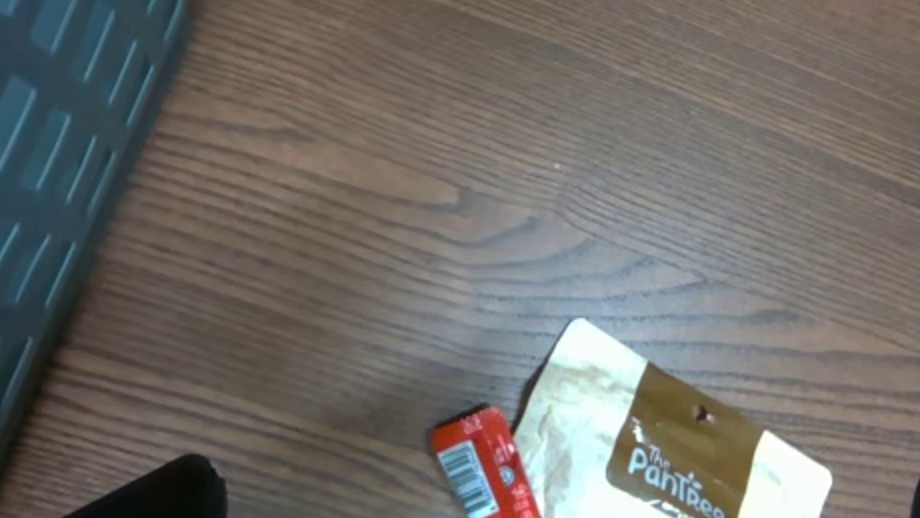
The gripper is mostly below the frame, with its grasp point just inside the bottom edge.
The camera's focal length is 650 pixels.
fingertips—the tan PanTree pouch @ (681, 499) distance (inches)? Something like 8.4 in.
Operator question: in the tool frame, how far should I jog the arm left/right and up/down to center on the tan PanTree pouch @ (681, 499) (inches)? Shift 2.2 in right and 5.8 in down.
